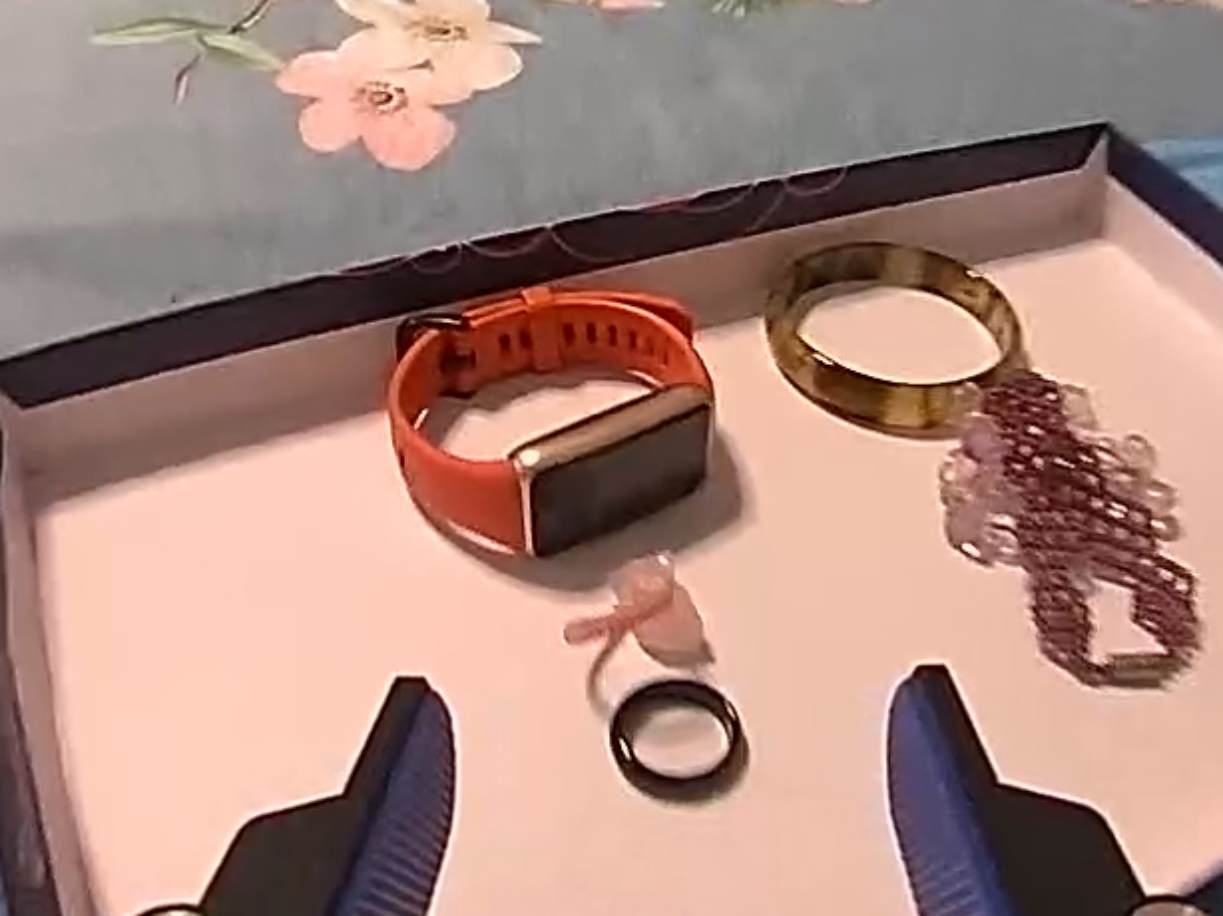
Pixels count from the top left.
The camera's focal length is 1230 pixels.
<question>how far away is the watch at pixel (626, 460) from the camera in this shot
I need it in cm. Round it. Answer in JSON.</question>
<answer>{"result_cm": 23}</answer>
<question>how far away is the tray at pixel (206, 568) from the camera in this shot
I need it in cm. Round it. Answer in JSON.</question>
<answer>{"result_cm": 23}</answer>
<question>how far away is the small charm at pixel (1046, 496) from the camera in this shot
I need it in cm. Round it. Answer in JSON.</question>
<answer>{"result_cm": 24}</answer>
